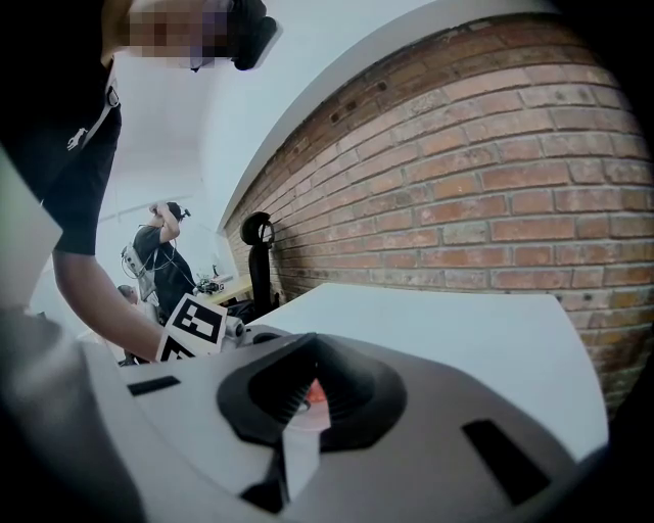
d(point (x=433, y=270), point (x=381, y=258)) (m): 0.156
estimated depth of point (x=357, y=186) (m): 0.447
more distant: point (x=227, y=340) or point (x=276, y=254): point (x=276, y=254)
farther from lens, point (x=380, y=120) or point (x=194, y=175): point (x=194, y=175)
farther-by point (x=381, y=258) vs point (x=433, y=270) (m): 0.104
